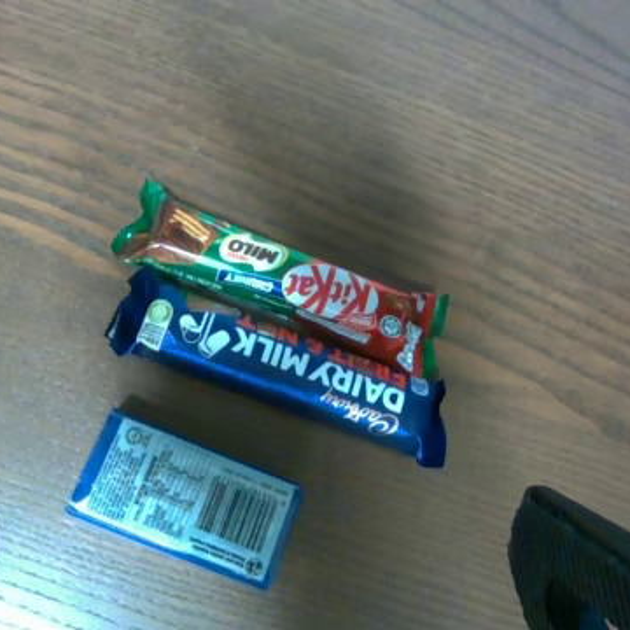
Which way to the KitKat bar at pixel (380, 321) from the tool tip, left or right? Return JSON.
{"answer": "right"}

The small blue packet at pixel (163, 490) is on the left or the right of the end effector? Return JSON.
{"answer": "left"}

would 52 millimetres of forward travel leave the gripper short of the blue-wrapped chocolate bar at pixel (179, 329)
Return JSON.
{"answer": true}

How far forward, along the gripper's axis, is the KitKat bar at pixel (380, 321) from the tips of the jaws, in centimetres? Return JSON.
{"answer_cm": 13.6}

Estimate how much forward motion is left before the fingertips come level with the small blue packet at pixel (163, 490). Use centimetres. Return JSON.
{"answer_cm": 8.1}

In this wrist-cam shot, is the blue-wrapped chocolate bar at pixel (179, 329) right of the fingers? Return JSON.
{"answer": false}

